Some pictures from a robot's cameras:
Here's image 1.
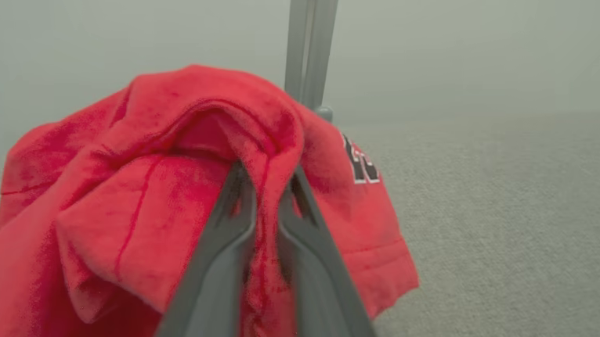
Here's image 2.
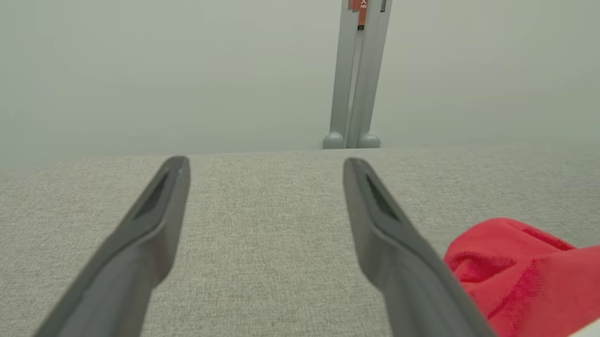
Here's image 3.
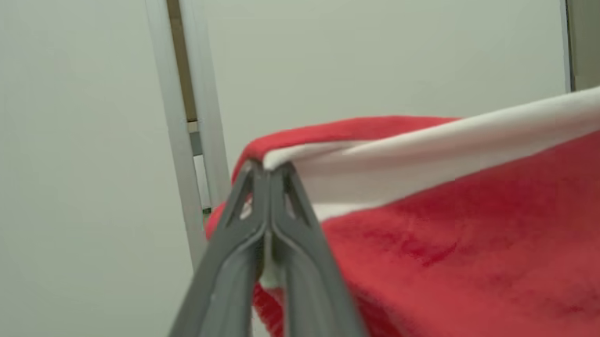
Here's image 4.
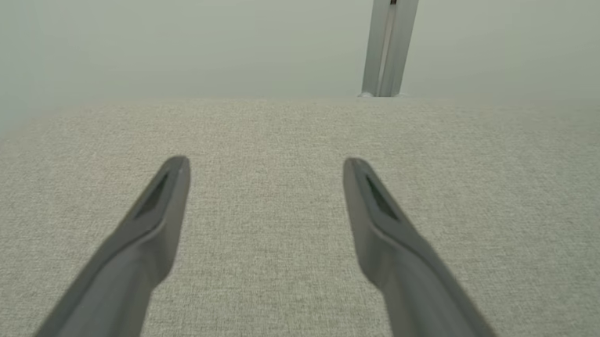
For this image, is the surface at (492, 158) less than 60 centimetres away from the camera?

yes

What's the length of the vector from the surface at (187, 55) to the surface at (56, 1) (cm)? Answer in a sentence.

Going straight from the surface at (187, 55) to the surface at (56, 1) covers 25.9 centimetres.

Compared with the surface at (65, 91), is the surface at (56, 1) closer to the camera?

yes

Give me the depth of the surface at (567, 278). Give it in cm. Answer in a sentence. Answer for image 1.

The photo places the surface at (567, 278) at a depth of 29.5 centimetres.

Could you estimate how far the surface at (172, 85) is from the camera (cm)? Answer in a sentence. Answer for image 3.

In camera coordinates, the surface at (172, 85) has a depth of 56.5 centimetres.

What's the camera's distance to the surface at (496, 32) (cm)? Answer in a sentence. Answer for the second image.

The depth of the surface at (496, 32) is 68.0 centimetres.

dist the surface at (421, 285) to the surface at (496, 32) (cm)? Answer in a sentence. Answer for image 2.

A string stretched from the surface at (421, 285) to the surface at (496, 32) would measure 72.9 centimetres.

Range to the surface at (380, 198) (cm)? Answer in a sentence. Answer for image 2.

The range from the camera to the surface at (380, 198) is 9.5 centimetres.

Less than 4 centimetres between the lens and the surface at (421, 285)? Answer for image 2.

no

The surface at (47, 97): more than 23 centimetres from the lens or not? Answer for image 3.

yes

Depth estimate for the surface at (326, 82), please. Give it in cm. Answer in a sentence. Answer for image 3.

In camera coordinates, the surface at (326, 82) has a depth of 68.9 centimetres.

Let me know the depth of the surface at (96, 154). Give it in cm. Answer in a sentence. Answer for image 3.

The range from the camera to the surface at (96, 154) is 52.5 centimetres.

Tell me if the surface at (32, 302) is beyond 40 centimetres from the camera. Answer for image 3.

yes

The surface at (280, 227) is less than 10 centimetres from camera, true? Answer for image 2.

no

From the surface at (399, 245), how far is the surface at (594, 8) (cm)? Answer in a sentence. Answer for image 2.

Taking depth into account, the surface at (399, 245) and the surface at (594, 8) are 82.4 centimetres apart.

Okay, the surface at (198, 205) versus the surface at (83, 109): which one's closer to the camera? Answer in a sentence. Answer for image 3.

Measured from the camera, the closer of the surface at (198, 205) and the surface at (83, 109) is the surface at (83, 109).

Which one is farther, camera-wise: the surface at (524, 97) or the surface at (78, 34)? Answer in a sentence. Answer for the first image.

Depth comparison of the surface at (524, 97) and the surface at (78, 34): the farther is the surface at (524, 97).

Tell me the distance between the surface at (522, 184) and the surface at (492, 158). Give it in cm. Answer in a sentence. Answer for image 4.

The Euclidean distance from the surface at (522, 184) to the surface at (492, 158) measures 4.0 centimetres.

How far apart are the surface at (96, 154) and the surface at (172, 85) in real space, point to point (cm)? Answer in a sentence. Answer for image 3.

Taking depth into account, the surface at (96, 154) and the surface at (172, 85) are 15.2 centimetres apart.

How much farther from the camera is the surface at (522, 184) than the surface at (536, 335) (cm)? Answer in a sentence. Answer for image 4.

Depth-wise, the surface at (522, 184) exceeds the surface at (536, 335) by 10.4 centimetres.

